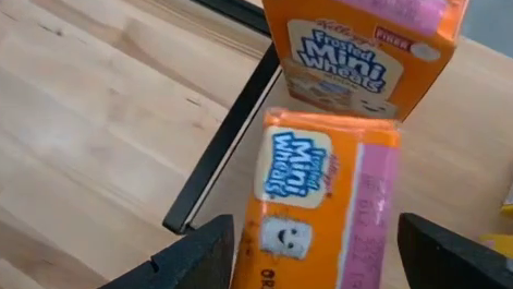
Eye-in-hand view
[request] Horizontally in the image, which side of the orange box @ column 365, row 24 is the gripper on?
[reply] Left
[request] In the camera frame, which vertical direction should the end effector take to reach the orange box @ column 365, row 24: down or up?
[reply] Up
